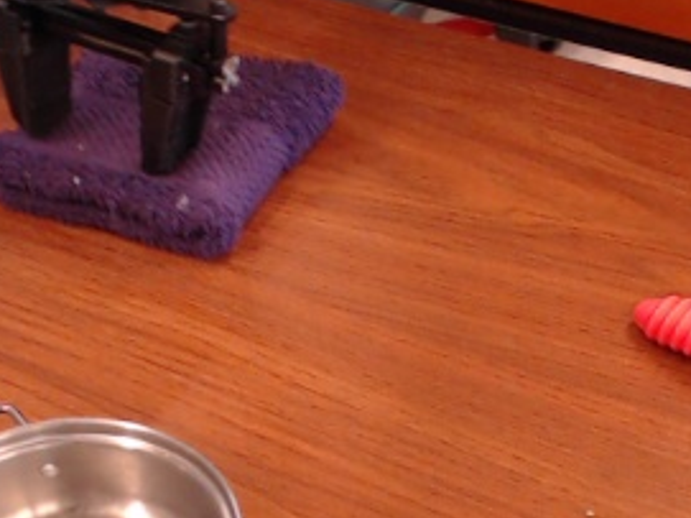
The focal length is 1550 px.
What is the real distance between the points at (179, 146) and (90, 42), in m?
0.05
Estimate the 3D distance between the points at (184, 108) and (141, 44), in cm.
2.7
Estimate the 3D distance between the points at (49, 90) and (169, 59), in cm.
7.3
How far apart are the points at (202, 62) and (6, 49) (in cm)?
7.5
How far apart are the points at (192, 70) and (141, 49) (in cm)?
2.2
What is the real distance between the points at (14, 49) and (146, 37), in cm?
5.1
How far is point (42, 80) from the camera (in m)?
0.56
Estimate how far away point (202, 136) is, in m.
0.57
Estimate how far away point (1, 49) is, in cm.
54.8
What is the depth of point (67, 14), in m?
0.54
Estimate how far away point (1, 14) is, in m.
0.54
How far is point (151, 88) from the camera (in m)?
0.53
